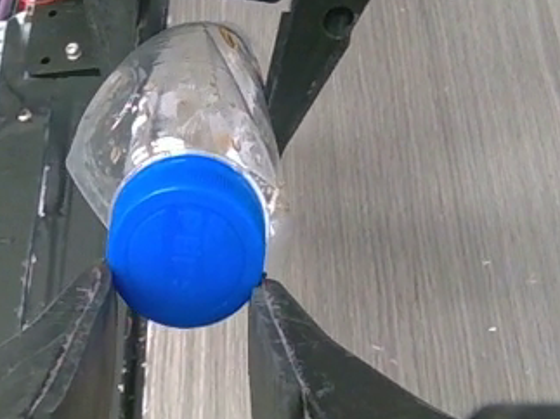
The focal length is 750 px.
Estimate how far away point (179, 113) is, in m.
0.169
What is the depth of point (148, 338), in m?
0.396
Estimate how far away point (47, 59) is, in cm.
49.1
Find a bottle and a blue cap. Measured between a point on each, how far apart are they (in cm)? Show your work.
Bottle: at (174, 154), depth ~ 14.8 cm
Blue cap: at (184, 250), depth ~ 14.1 cm
Gap across the image ~ 1.8 cm
Depth gap = 14.8 - 14.1 = 0.7 cm
Distance = sqrt(gap across the image**2 + depth gap**2) = sqrt(1.8**2 + 0.7**2) = 1.9 cm
